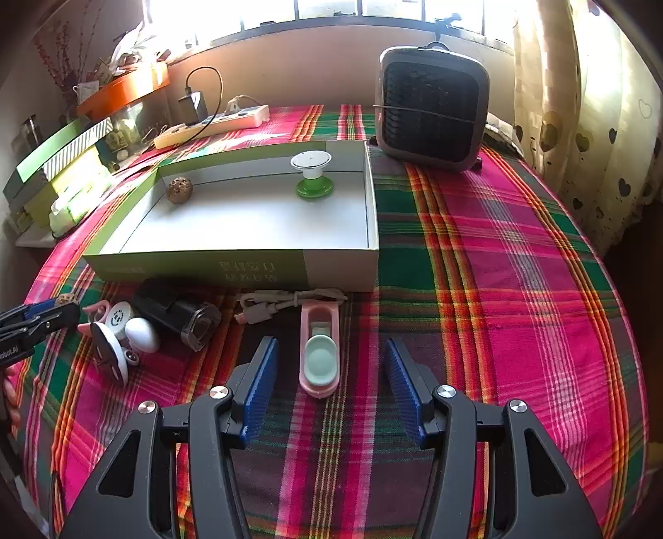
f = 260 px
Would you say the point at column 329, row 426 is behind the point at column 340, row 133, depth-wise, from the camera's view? nope
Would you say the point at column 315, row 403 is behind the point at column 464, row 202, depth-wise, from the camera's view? nope
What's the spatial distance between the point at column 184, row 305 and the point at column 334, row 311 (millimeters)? Close to 82 mm.
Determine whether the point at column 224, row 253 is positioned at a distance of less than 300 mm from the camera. yep
